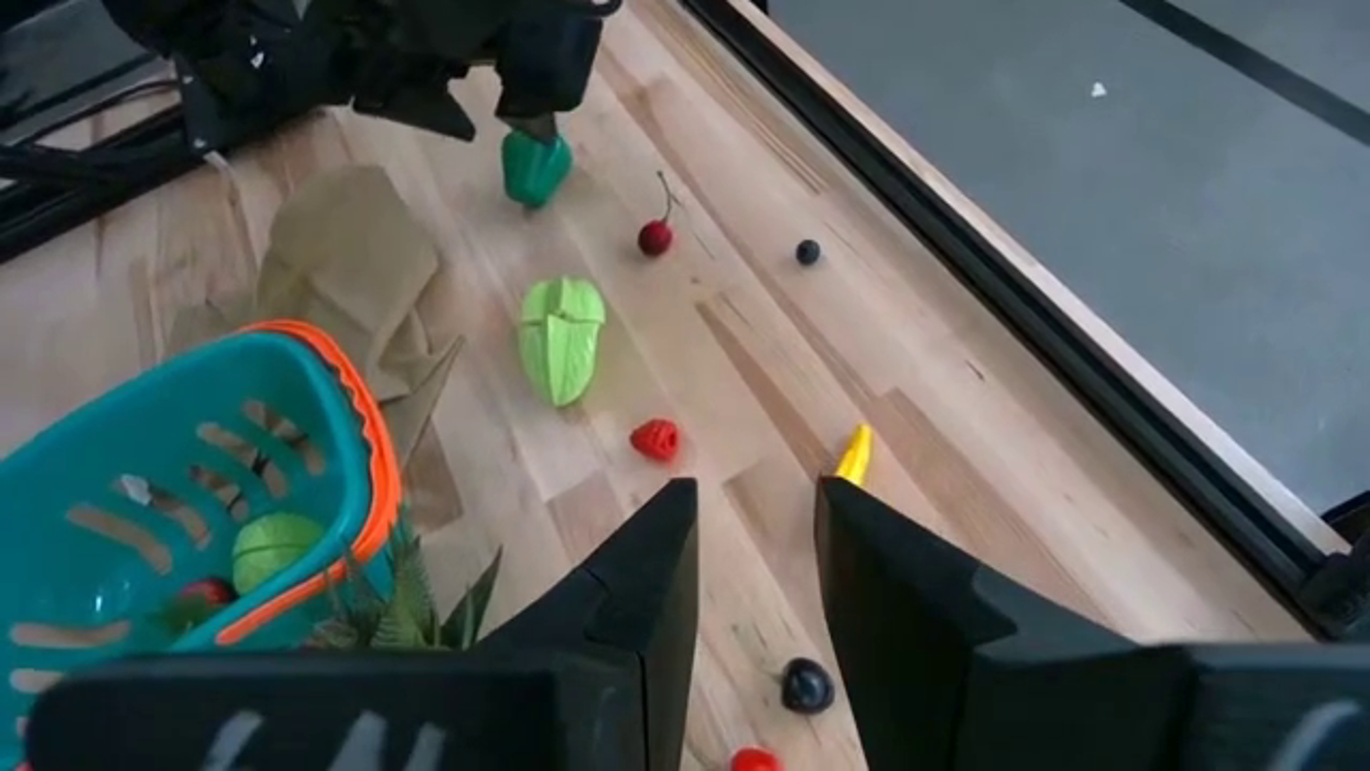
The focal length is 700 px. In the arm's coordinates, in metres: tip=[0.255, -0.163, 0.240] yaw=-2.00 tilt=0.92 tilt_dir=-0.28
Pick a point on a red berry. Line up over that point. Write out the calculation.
Red berry: at (656, 437)
Spot straight below the gripper: (822, 703)
Error right in the picture ~ -0.078 m
Error up in the picture ~ 0.134 m
Picture right, in the arm's axes = (cos(yaw), sin(yaw)) = (cos(-2.00), sin(-2.00)) = (-0.416, -0.909)
Picture up, in the arm's axes = (-sin(yaw), cos(yaw)) = (0.909, -0.416)
Move = error right * picture right + error up * picture up = -0.078 * (-0.416, -0.909) + 0.134 * (0.909, -0.416) = (0.154, 0.015) m
New position = tip + move = (0.255, -0.163) + (0.154, 0.015) = (0.409, -0.148) m
Length of the move = sqrt(0.154**2 + 0.015**2) = 0.155 m
Lined up already (within 0.02 m)? 0.155 >= 0.02, so no
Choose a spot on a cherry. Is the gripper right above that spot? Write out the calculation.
Cherry: at (656, 236)
Spot straight below the gripper: (822, 703)
Error right in the picture ~ -0.083 m
Error up in the picture ~ 0.281 m
Picture right, in the arm's axes = (cos(yaw), sin(yaw)) = (cos(-2.00), sin(-2.00)) = (-0.416, -0.909)
Picture up, in the arm's axes = (-sin(yaw), cos(yaw)) = (0.909, -0.416)
Move = error right * picture right + error up * picture up = -0.083 * (-0.416, -0.909) + 0.281 * (0.909, -0.416) = (0.290, -0.041) m
New position = tip + move = (0.255, -0.163) + (0.290, -0.041) = (0.545, -0.204) m
Length of the move = sqrt(0.290**2 + (-0.041)**2) = 0.293 m
Lined up (within 0.02 m)? 0.293 >= 0.02, so no
